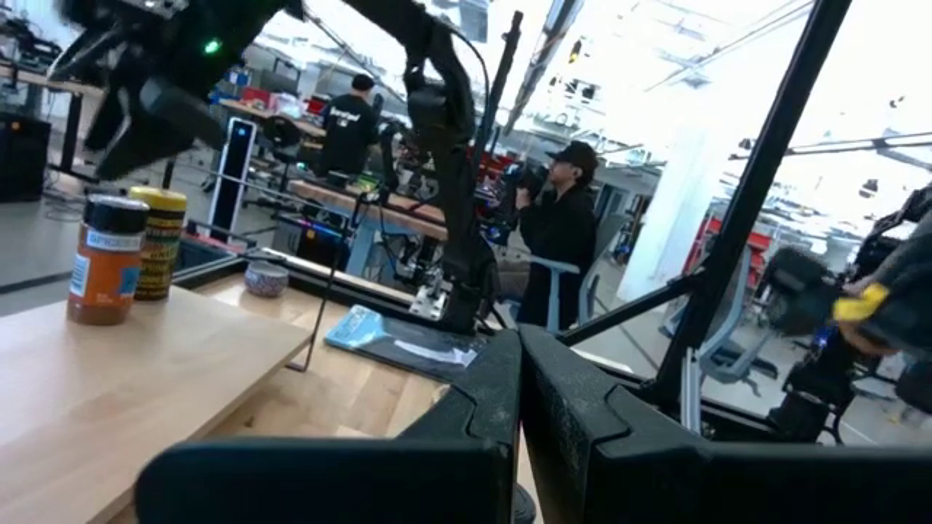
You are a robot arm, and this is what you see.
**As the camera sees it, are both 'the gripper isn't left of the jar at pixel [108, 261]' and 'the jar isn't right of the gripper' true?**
yes

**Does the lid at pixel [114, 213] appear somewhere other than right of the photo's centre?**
yes

